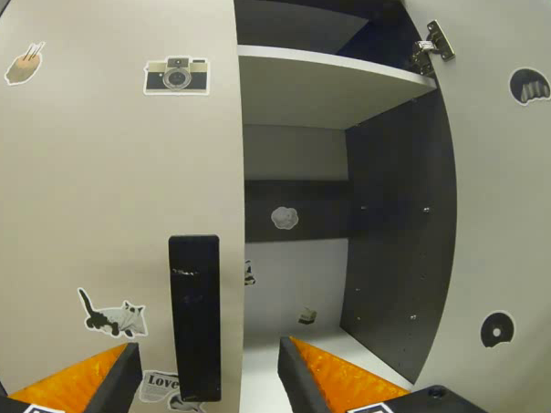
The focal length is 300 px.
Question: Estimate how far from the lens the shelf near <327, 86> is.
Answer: 33.2 cm from the camera.

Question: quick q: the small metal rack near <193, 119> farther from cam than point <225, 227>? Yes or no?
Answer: I don't see the small metal rack anywhere in the frame.

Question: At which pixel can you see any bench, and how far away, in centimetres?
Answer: This photo doesn't show any bench.

